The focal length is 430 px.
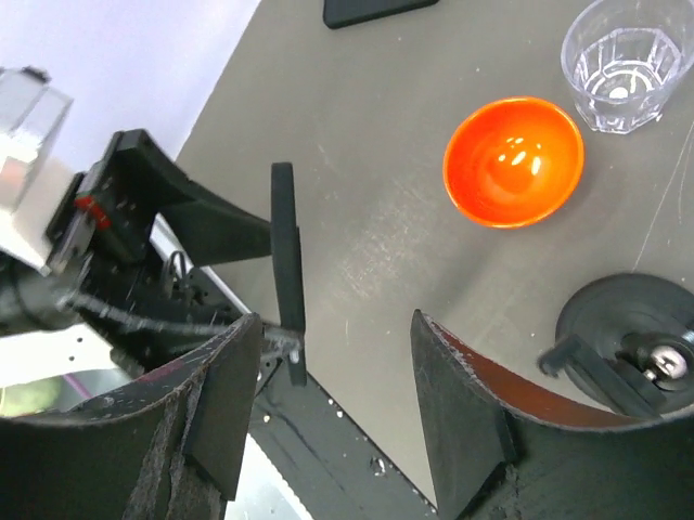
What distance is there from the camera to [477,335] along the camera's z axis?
409 mm

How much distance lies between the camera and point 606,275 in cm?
36.1

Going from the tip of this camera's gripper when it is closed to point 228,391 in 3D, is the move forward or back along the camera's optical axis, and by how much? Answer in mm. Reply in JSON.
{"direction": "back", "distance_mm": 44}

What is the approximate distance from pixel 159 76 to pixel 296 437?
53.6cm

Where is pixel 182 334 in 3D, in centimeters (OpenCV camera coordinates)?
(-8.0, 3.4, 20.6)

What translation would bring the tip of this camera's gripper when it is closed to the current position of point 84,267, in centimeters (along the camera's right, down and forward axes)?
(-11.2, -1.9, 3.6)

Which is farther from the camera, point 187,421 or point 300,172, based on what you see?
point 300,172

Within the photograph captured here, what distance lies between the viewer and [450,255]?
0.43 m

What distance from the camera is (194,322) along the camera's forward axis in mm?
207

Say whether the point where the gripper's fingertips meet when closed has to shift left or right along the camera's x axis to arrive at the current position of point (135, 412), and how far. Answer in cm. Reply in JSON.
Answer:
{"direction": "left", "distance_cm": 3.0}

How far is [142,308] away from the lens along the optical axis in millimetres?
195

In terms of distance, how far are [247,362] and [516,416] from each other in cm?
8.3

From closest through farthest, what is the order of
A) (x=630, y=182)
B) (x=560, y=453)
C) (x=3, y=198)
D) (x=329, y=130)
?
(x=560, y=453)
(x=3, y=198)
(x=630, y=182)
(x=329, y=130)

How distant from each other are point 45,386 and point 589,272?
0.82 m

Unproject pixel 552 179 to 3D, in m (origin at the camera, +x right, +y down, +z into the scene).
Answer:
(0.176, -0.072, 0.361)

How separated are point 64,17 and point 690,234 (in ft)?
2.26

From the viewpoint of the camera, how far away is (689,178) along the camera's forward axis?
339mm

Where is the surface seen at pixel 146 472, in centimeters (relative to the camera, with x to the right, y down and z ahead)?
(-2.9, 3.1, 6.1)

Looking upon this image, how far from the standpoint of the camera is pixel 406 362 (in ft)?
1.45

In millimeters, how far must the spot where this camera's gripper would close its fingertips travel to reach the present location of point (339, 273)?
342

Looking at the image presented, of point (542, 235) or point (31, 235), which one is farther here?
point (542, 235)

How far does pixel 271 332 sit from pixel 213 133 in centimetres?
47.9

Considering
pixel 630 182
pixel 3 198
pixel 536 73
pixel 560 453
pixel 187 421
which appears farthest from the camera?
pixel 536 73

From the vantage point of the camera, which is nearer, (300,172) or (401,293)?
(401,293)

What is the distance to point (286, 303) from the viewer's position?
22.7 cm

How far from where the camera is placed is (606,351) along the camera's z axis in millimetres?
340

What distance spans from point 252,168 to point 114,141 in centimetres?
34.1
